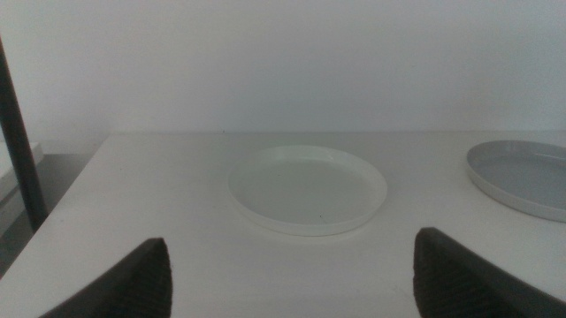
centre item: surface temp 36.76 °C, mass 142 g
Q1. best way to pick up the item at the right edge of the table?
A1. Grip it by the rim and keep it level.

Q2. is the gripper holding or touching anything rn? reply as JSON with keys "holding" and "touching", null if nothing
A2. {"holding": null, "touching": null}

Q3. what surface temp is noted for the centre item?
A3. 36.76 °C

Q4. What's the horizontal offset of the dark upright post at (19, 140) from the tool tip in this view?
A4. 0.263 meters to the left

Q5. What's the approach-axis offset to the white bowl at (308, 187) from the fingertips?
A5. ~0.339 meters

Q6. Looking down the gripper's axis, how far ahead of the tips is the dark upright post at (19, 140)?
A6. ~0.278 meters

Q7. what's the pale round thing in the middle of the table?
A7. It's a shallow round dish, like a plate or low bowl.

